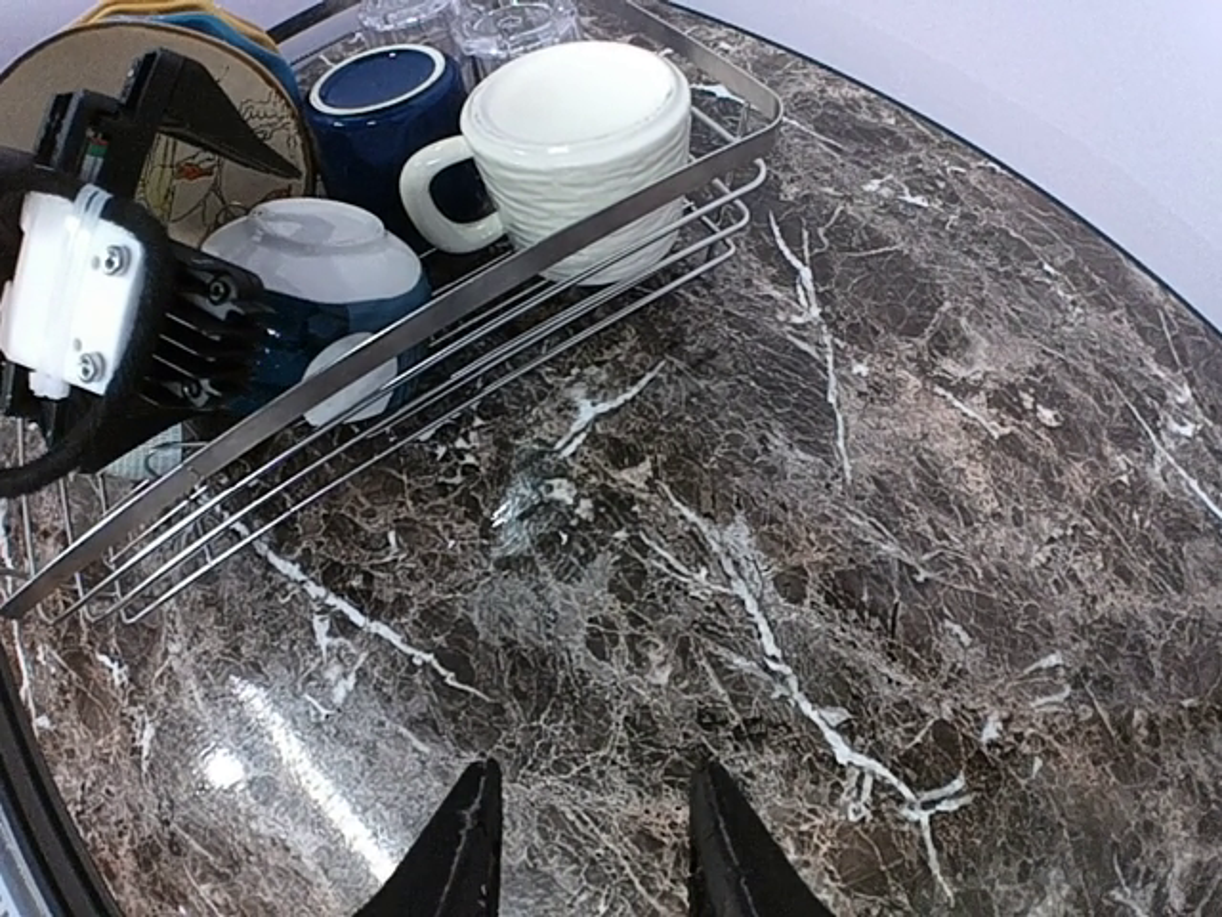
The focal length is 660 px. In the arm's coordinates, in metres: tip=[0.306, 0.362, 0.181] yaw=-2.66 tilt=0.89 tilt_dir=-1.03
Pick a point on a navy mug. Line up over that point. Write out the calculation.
Navy mug: at (388, 100)
Going straight down, the gripper lands at: (629, 767)
Error right in the picture ≈ -0.098 m
Error up in the picture ≈ 0.269 m
Picture right, in the arm's axes = (cos(yaw), sin(yaw)) = (cos(-2.66), sin(-2.66)) = (-0.886, -0.463)
Picture up, in the arm's axes = (-sin(yaw), cos(yaw)) = (0.463, -0.886)
Move = error right × picture right + error up × picture up = -0.098 × (-0.886, -0.463) + 0.269 × (0.463, -0.886) = (0.211, -0.193) m
New position = tip + move = (0.306, 0.362) + (0.211, -0.193) = (0.517, 0.169) m
Length of the move = √(0.211² + (-0.193)²) = 0.286 m
Lined up to begin with (within 0.02 m)? 0.286 ≥ 0.02, so no
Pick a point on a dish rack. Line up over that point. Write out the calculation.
Dish rack: at (100, 545)
Going straight down, the gripper lands at: (629, 767)
Error right in the picture ≈ -0.186 m
Error up in the picture ≈ 0.061 m
Picture right, in the arm's axes = (cos(yaw), sin(yaw)) = (cos(-2.66), sin(-2.66)) = (-0.886, -0.463)
Picture up, in the arm's axes = (-sin(yaw), cos(yaw)) = (0.463, -0.886)
Move = error right × picture right + error up × picture up = -0.186 × (-0.886, -0.463) + 0.061 × (0.463, -0.886) = (0.193, 0.032) m
New position = tip + move = (0.306, 0.362) + (0.193, 0.032) = (0.499, 0.394) m
Length of the move = √(0.193² + 0.032²) = 0.196 m
Lined up to begin with (within 0.02 m)? 0.196 ≥ 0.02, so no
